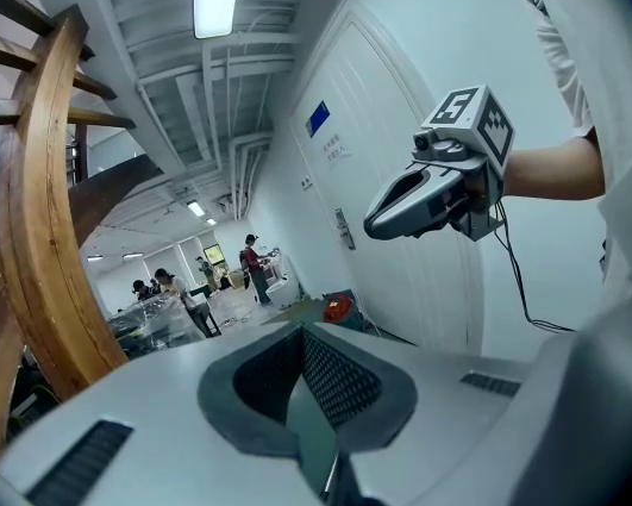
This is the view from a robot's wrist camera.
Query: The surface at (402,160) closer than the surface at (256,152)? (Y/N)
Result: Y
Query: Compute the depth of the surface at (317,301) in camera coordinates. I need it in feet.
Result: Around 9.6 ft
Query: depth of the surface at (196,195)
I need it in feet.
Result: Around 10.4 ft
